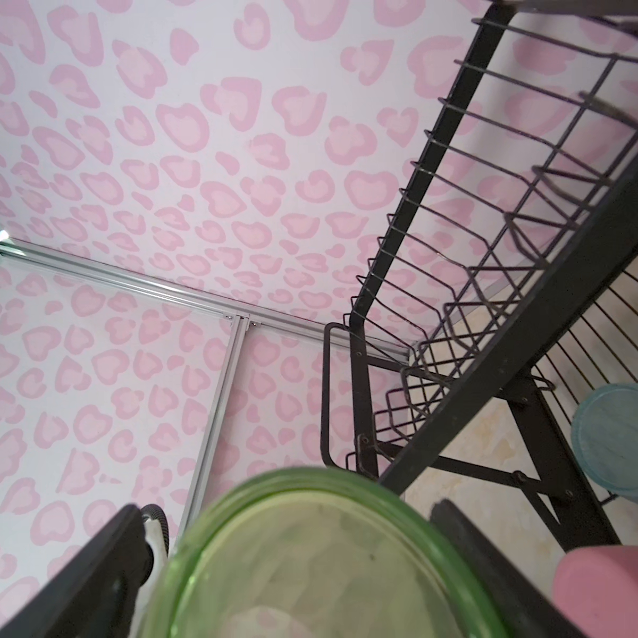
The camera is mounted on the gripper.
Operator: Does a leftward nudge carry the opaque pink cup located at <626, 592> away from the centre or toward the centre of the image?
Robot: Toward the centre
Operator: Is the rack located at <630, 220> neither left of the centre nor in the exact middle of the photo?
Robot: Yes
